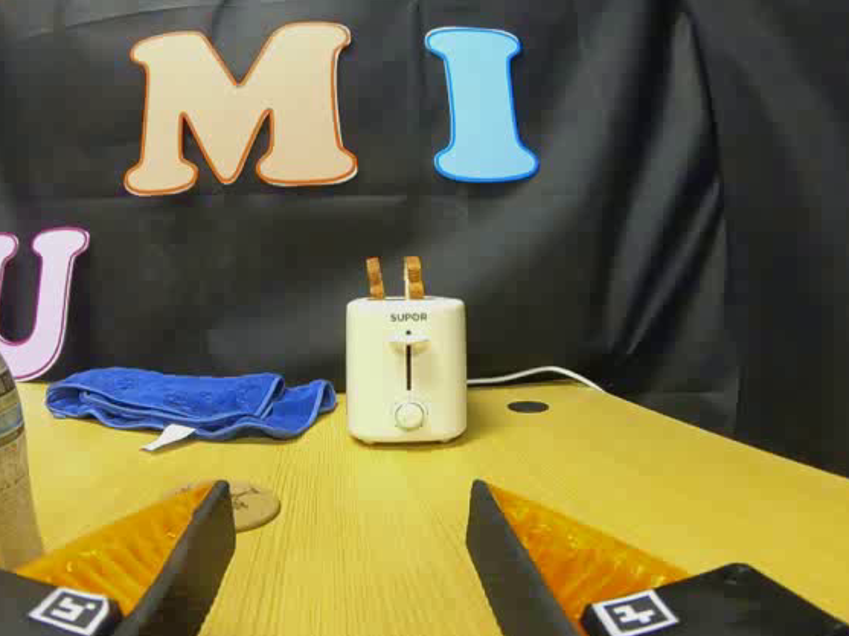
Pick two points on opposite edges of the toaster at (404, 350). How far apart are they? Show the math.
True size ≈ 12.5 cm
Opposite edges: (344, 352), (466, 349)
Size in the image = √((466 − 344)² + (352 − 349)²) = 122 px
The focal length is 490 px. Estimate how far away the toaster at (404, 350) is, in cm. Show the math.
Depth = focal length × true size ÷ size in the image = 490 × 12.5 ÷ 122 = 50.2 cm
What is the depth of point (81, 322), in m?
0.728
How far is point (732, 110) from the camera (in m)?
0.654
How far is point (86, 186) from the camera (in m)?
0.720
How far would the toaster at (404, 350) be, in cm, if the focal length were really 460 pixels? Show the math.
Depth = focal length × true size ÷ size in the image = 460 × 12.5 ÷ 122 = 47.1 cm
